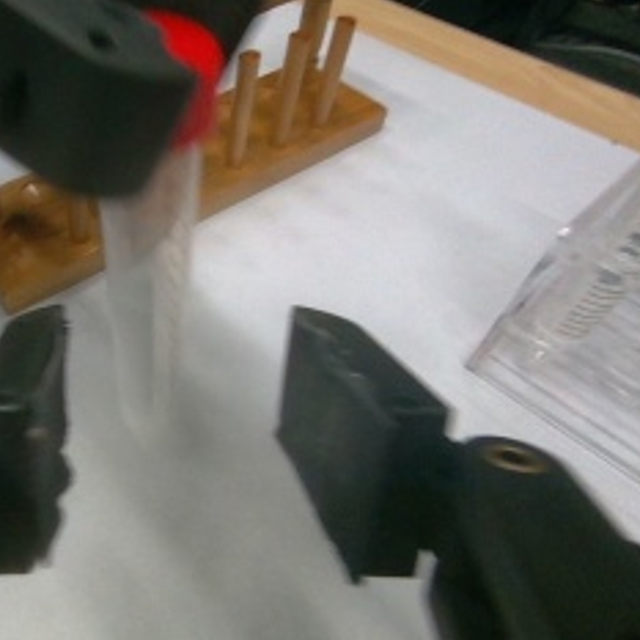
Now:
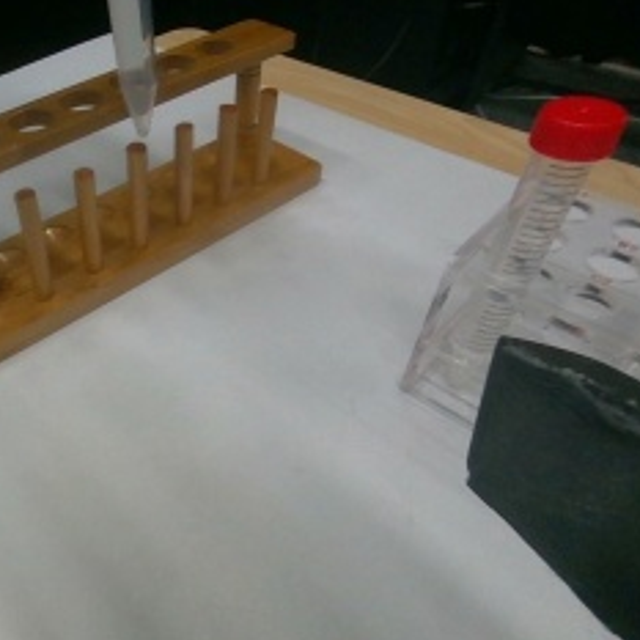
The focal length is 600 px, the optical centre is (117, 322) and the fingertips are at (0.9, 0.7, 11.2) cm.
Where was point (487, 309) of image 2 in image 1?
[590, 290]
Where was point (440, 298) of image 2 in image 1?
[536, 272]
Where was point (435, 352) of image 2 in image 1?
[513, 332]
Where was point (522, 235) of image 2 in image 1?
out of view
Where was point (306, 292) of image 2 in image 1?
[364, 251]
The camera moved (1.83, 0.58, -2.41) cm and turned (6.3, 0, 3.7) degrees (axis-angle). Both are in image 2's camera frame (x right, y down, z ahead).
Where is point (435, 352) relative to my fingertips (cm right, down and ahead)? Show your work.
Same point in image 1: (513, 332)
Lens distortion: small
Corrected for the turn = (513, 332) rotated by (-6.3, 0, -3.7) degrees = (517, 372)
Disparity in x = 517 - 435 = 82 px
Pixels from centre = 517 - 117 = 400 px
Depth = (focal length × move right - pixels from centre × move ahead) / disparity = (600 × 1.83 - 400 × (-2.41)) / 82 = (1098 - (-964)) / 82 = 2062 / 82 = 25.1 cm
Right of the camera = (x - centre x) × depth / focal length = (435 - 117) × 25.1 / 600 = 13.3 cm
Down from the camera = (y - centre y) × depth / focal length = (352 - 322) × 25.1 / 600 = 1.3 cm
From the fingertips = (right, down, depth) - fingertips = (13.3, 1.3, 25.1) - (0.9, 0.7, 11.2) = (12.4, 0.6, 13.9) cm
If I closed now, would that point be between the fingertips? no
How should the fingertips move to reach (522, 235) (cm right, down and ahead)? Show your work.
Same point in image 1: out of view, so can't triangulate
Estimated depth ≈ 19.4 cm
Right of the camera ≈ 13.3 cm
Down from the camera ≈ -2.9 cm
From the fingertips = (right, down, depth) - fingertips = (13.3, -2.9, 19.4) - (0.9, 0.7, 11.2) = (12.4, -3.6, 8.2) cm
If I closed now, would that point be between the fingertips? no
